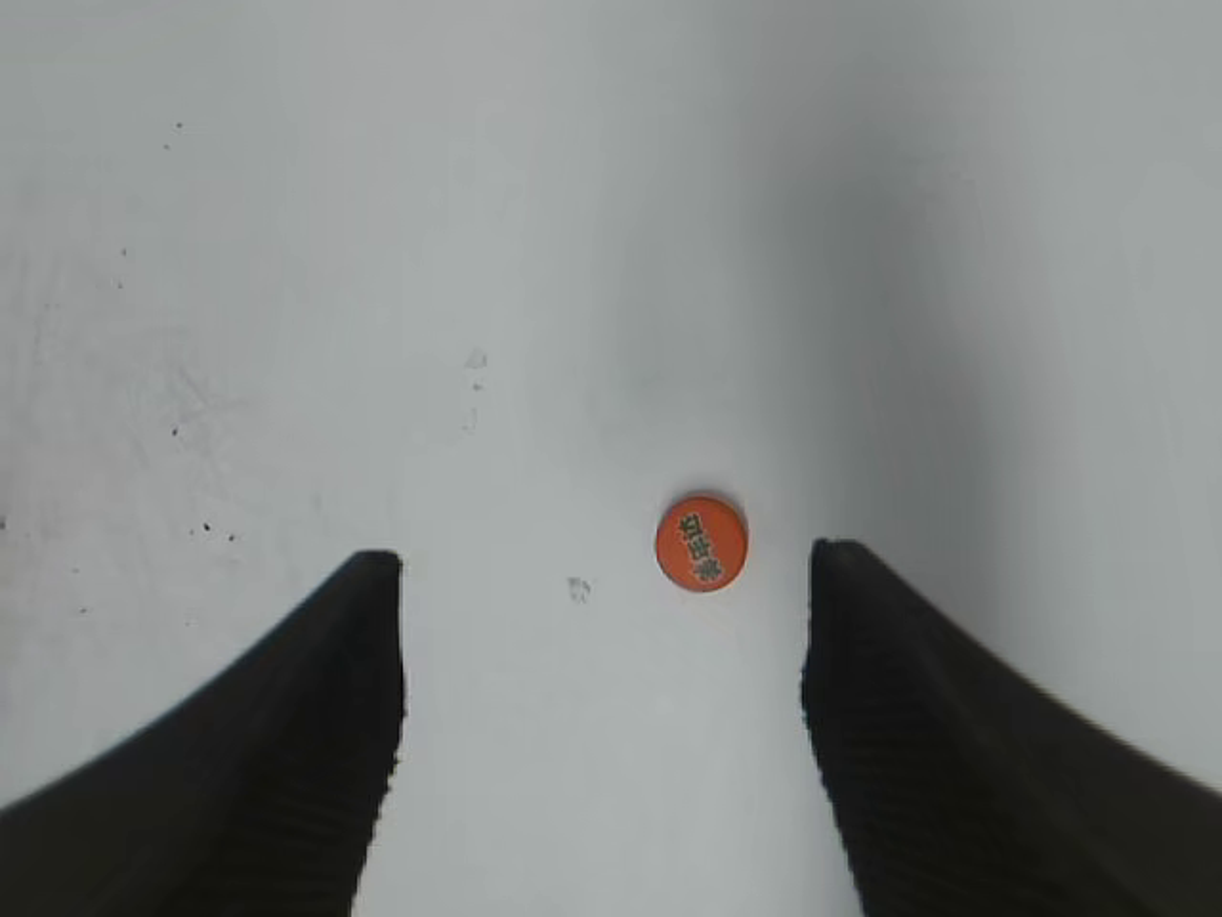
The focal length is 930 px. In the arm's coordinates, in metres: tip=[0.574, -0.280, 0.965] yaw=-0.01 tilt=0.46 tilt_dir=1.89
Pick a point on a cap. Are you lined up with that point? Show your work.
Cap: pixel (701, 543)
Going straight down, the gripper lands at: (684, 510)
Offset right in the picture ≈ 0.005 m
Offset up in the picture ≈ -0.010 m
Picture right, in the arm's axes = (cos(yaw), sin(yaw)) = (cos(-0.01), sin(-0.01)) = (1.000, -0.010)
Picture up, in the arm's axes = (-sin(yaw), cos(yaw)) = (0.010, 1.000)
Move = offset right * picture right + offset up * picture up = 0.005 * (1.000, -0.010) + (-0.010) * (0.010, 1.000) = (0.005, -0.010) m
New position = tip + move = (0.574, -0.280) + (0.005, -0.010) = (0.579, -0.290) m
Distance to move = sqrt(0.005^2 + (-0.010)^2) = 0.011 m
Lined up (within 0.02 m)? 0.011 < 0.02, so yes
